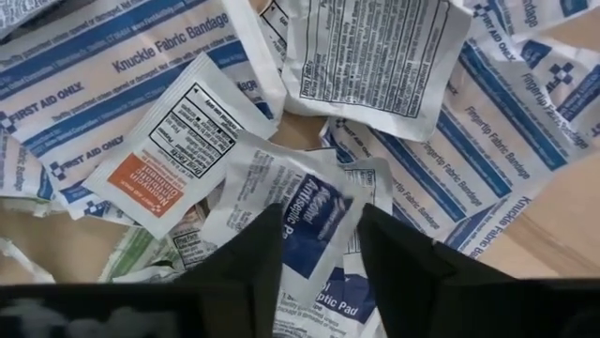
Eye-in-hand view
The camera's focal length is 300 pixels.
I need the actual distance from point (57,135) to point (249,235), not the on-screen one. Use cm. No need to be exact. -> 8 centimeters.
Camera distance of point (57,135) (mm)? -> 103 millimeters.
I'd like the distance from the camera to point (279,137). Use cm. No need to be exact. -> 10 centimeters.
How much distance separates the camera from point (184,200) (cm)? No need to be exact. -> 11 centimeters.
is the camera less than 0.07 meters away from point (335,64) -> No.
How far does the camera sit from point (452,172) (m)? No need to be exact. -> 0.11 meters.
